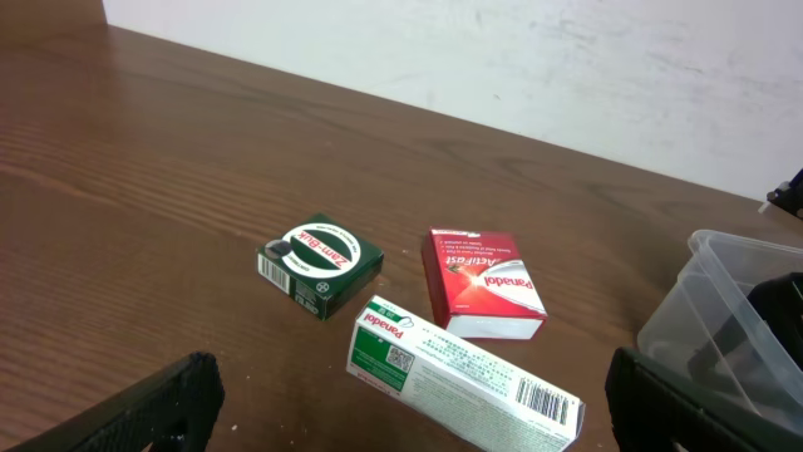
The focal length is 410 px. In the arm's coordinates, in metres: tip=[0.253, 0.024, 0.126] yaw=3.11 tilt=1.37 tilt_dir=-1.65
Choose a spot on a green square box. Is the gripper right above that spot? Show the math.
Green square box: pixel (319, 263)
Spot straight below the gripper: below the image
Offset right in the image ≈ -0.034 m
Offset up in the image ≈ 0.150 m
Image right, in the arm's axes = (cos(yaw), sin(yaw)) = (cos(3.11), sin(3.11)) = (-1.000, 0.032)
Image up, in the arm's axes = (-sin(yaw), cos(yaw)) = (-0.032, -1.000)
Move = offset right × image right + offset up × image up = -0.034 × (-1.000, 0.032) + 0.150 × (-0.032, -1.000) = (0.029, -0.151) m
New position = tip + move = (0.253, 0.024) + (0.029, -0.151) = (0.282, -0.127) m
Distance to move = √(0.029² + (-0.151)²) = 0.154 m
Lined up (within 0.02 m)? 0.154 ≥ 0.02, so no
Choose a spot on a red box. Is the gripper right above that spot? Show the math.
Red box: pixel (483, 295)
Spot straight below the gripper: below the image
Offset right in the image ≈ 0.080 m
Offset up in the image ≈ 0.138 m
Image right, in the arm's axes = (cos(yaw), sin(yaw)) = (cos(3.11), sin(3.11)) = (-1.000, 0.032)
Image up, in the arm's axes = (-sin(yaw), cos(yaw)) = (-0.032, -1.000)
Move = offset right × image right + offset up × image up = 0.080 × (-1.000, 0.032) + 0.138 × (-0.032, -1.000) = (-0.084, -0.135) m
New position = tip + move = (0.253, 0.024) + (-0.084, -0.135) = (0.169, -0.111) m
Distance to move = √((-0.084)² + (-0.135)²) = 0.159 m
Lined up (within 0.02 m)? 0.159 ≥ 0.02, so no
